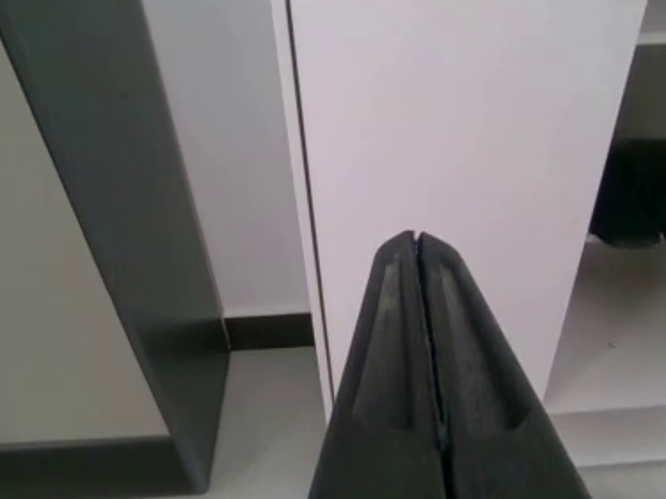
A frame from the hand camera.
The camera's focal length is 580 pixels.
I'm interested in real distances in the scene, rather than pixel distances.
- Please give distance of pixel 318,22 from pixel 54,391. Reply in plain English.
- The distance separating pixel 318,22 and pixel 54,391 is roughly 35.7cm.
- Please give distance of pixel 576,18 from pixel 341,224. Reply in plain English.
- The distance separating pixel 576,18 and pixel 341,224 is roughly 17.9cm.
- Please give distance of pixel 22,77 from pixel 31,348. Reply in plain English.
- The distance separating pixel 22,77 and pixel 31,348 is roughly 21.4cm.
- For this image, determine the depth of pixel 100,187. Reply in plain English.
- The camera sees pixel 100,187 at a depth of 39.9cm.
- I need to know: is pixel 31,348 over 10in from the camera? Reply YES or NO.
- YES.
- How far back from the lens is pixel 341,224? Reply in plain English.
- The range from the camera to pixel 341,224 is 38.2cm.
